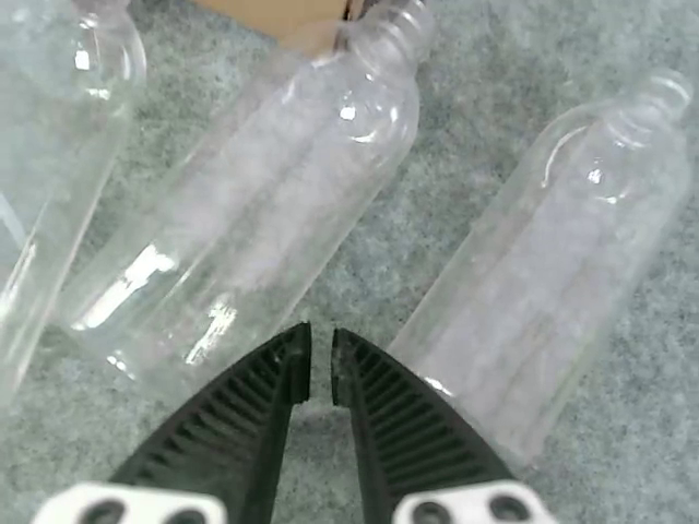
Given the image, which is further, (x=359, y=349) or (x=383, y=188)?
(x=383, y=188)

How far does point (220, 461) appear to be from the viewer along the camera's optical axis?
0.281 ft

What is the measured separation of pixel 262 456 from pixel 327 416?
5.6 centimetres

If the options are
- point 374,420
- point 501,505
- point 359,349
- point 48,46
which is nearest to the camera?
point 501,505

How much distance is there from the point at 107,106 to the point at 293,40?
0.06 meters

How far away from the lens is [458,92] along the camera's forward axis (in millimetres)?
160

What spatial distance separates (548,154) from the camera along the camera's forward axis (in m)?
0.16

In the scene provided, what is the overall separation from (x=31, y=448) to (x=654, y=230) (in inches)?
7.77

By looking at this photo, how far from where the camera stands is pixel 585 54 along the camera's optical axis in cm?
16.9

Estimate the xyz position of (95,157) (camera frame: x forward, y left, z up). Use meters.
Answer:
(0.142, 0.076, 0.030)

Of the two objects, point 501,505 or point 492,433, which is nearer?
point 501,505

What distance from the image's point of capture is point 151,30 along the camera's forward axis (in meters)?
0.15

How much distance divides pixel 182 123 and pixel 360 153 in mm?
54

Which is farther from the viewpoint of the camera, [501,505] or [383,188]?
[383,188]

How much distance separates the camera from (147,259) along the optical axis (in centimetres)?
14.0

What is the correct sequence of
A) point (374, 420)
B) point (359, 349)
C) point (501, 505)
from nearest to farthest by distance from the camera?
point (501, 505), point (374, 420), point (359, 349)

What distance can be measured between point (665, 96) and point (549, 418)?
117 millimetres

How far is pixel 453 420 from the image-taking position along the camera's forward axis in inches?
3.84

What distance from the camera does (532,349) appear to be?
0.15m

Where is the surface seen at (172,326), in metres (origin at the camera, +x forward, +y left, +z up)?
(0.138, 0.053, -0.018)

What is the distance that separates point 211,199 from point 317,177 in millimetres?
32

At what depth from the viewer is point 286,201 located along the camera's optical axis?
0.15m

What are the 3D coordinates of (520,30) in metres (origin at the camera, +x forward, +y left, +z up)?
(0.166, -0.054, 0.078)
